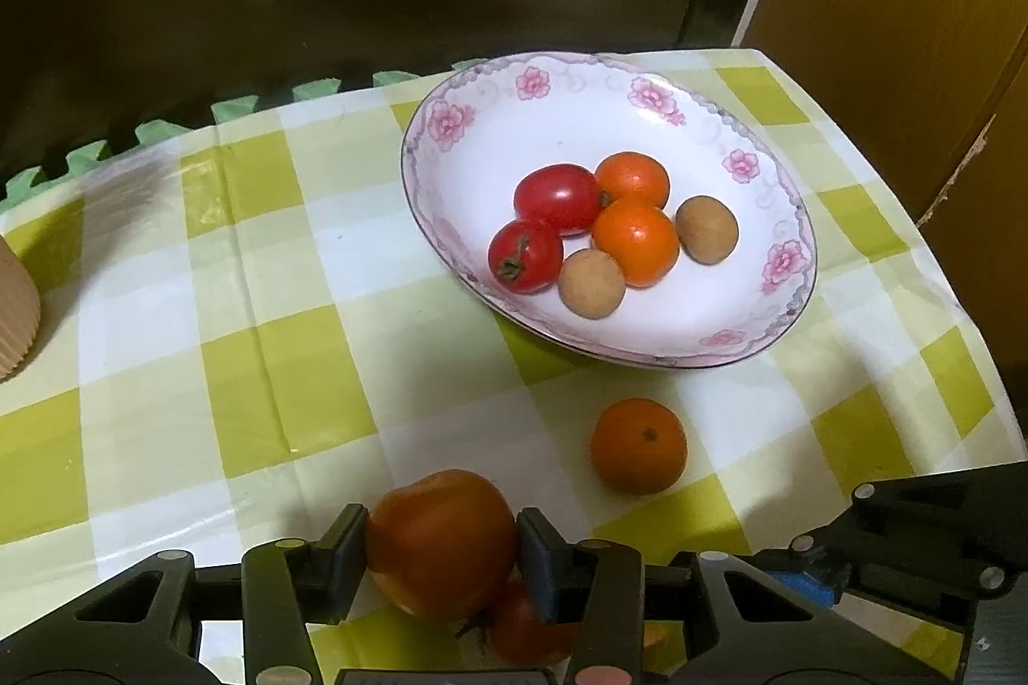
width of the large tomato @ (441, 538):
0.04 m.
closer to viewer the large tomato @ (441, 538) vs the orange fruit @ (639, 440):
The large tomato.
